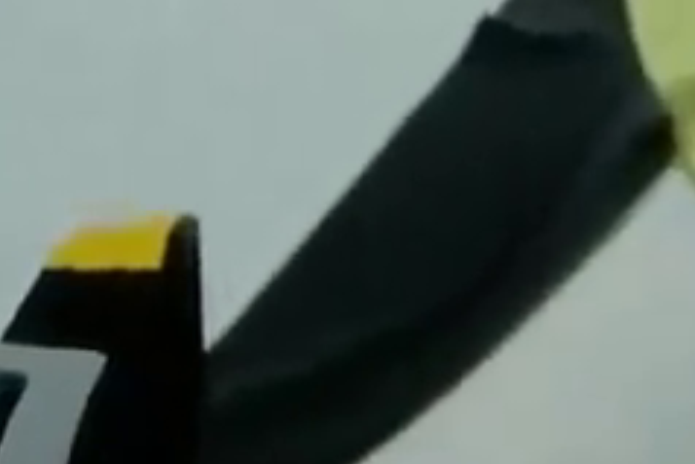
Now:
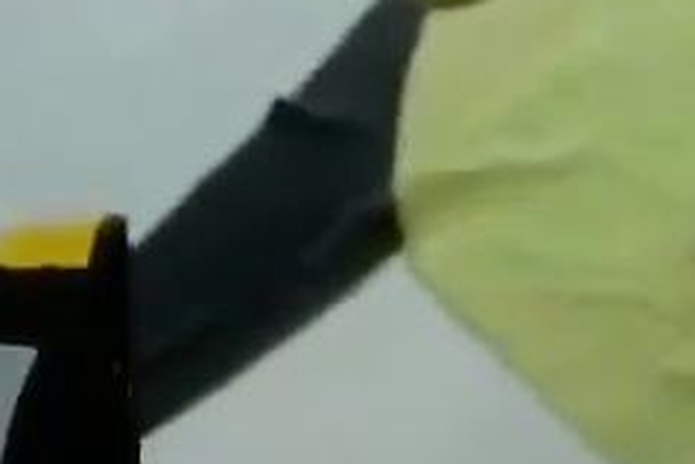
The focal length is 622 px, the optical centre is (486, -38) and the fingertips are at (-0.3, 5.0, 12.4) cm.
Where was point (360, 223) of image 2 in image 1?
[639, 132]
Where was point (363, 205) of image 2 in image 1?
[635, 114]
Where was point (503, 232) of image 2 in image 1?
out of view
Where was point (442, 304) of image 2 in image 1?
out of view
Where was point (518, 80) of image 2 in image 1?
out of view
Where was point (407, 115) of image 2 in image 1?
[638, 22]
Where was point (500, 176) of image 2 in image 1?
out of view
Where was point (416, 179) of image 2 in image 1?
[675, 84]
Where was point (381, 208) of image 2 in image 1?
[656, 115]
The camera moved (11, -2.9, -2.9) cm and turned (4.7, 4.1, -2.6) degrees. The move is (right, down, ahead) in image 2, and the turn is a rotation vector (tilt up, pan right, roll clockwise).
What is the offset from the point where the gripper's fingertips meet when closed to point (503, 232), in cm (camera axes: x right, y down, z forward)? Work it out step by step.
In image 1: out of view, so can't triangulate
Estimated depth ~ 29.8 cm
Right of the camera ~ 0.9 cm
Down from the camera ~ 13.9 cm
Offset = (right, down, depth) - fingertips = (0.9, 13.9, 29.8) - (-0.3, 5.0, 12.4) = (1.2, 8.9, 17.4) cm
Would the fingertips close on that exact spot? no
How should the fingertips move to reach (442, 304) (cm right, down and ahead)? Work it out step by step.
In image 1: out of view, so can't triangulate
Estimated depth ~ 26.8 cm
Right of the camera ~ -2.2 cm
Down from the camera ~ 16.6 cm
Offset = (right, down, depth) - fingertips = (-2.2, 16.6, 26.8) - (-0.3, 5.0, 12.4) = (-1.9, 11.6, 14.4) cm
Would the fingertips close on that exact spot? no
